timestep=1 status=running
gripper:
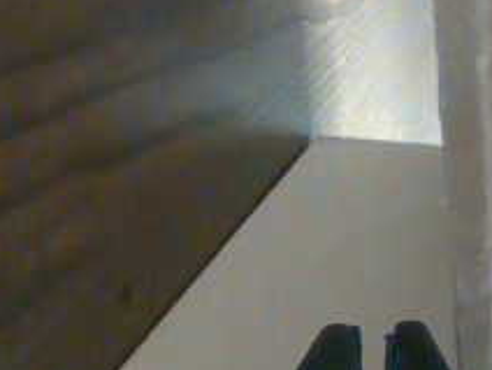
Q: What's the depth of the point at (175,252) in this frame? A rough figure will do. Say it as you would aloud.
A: two hundred fifteen millimetres
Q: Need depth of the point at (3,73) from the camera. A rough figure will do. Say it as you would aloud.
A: one hundred forty-nine millimetres
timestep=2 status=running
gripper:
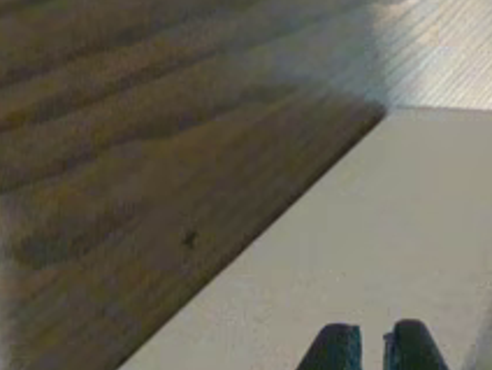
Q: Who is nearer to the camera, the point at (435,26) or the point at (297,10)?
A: the point at (297,10)
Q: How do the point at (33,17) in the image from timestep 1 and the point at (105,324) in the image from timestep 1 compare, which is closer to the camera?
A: the point at (33,17) in the image from timestep 1
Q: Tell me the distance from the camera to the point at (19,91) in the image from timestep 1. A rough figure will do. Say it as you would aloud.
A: one hundred fifty-three millimetres
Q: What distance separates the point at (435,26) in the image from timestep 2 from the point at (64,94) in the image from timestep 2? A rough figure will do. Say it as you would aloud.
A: two hundred six millimetres
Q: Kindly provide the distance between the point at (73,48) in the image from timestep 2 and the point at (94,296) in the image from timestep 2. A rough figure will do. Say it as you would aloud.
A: sixty-four millimetres
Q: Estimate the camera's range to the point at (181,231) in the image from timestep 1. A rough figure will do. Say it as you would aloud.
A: two hundred sixteen millimetres
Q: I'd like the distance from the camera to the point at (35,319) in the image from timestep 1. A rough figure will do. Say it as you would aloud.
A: one hundred sixty-six millimetres
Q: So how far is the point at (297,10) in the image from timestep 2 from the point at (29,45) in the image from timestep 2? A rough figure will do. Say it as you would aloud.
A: one hundred six millimetres
